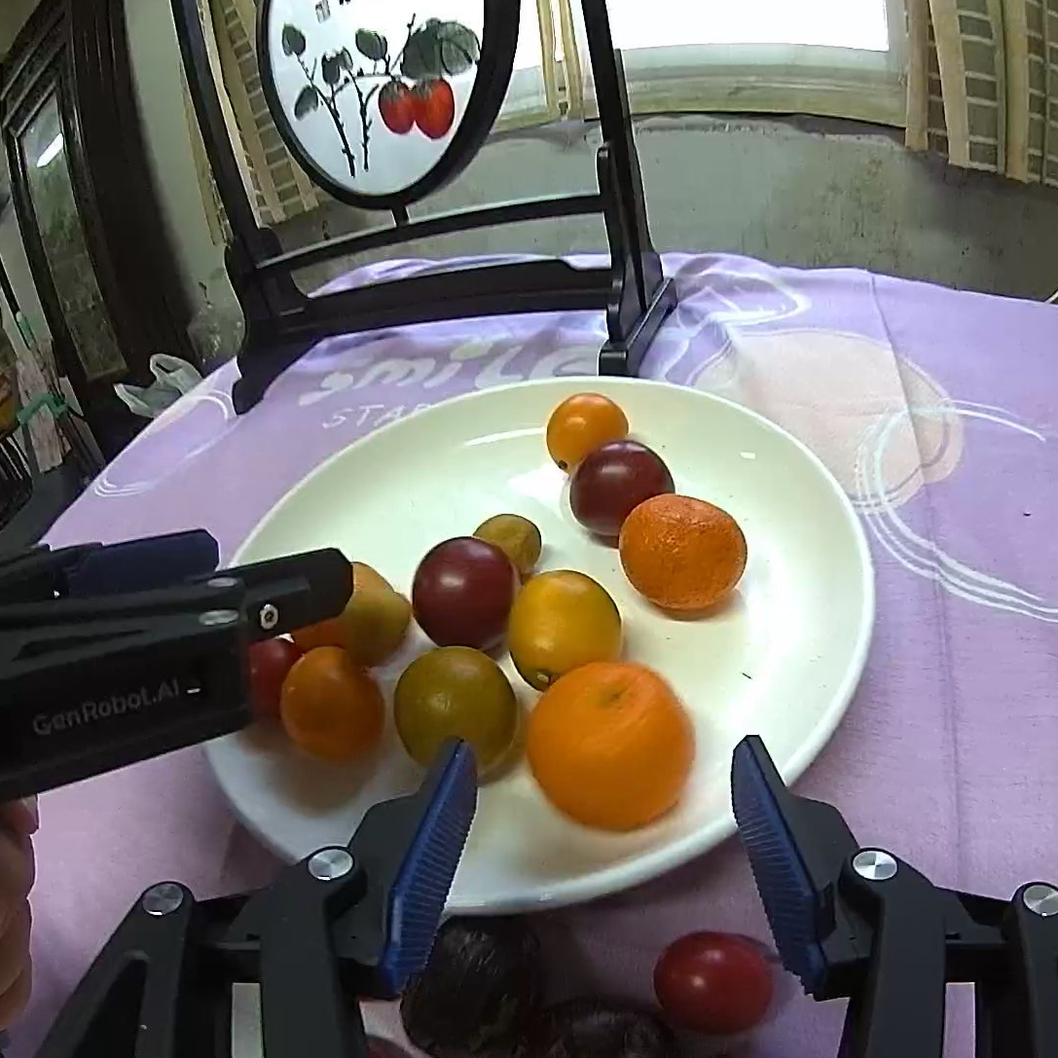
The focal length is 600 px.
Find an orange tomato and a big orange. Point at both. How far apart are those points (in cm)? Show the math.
Orange tomato: pixel (589, 419), depth ≈ 25.9 cm
Big orange: pixel (610, 736), depth ≈ 14.4 cm
Gap across the image ≈ 11.3 cm
Depth gap = 25.9 - 14.4 = 11.5 cm
Total distance = √(gap across the image² + depth gap²) = √(11.3² + 11.5²) = 16.1 cm
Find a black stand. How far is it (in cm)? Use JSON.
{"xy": [286, 318], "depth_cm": 44.8}
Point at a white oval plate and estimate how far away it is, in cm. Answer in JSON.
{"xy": [773, 666], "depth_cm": 19.2}
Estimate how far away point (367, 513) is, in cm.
27.7
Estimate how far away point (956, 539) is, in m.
0.22
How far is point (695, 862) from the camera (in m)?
0.16
